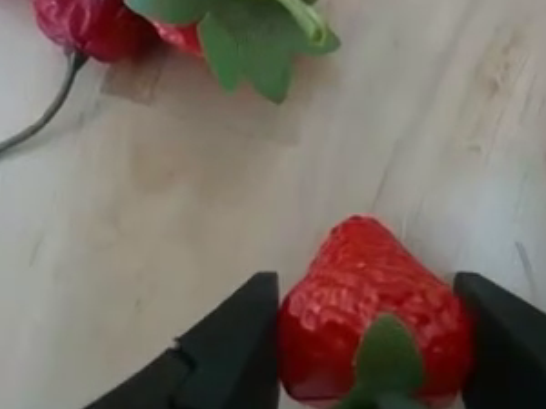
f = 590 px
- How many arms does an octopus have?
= An octopus has eight arms.
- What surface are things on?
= They are on a pale, wood-like surface.
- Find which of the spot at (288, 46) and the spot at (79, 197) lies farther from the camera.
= spot at (79, 197)
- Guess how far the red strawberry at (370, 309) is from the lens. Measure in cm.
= 8.7
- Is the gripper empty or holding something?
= The gripper has a red strawberry between its fingers.
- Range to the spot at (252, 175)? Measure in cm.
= 11.9
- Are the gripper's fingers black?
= Yes, they're black.
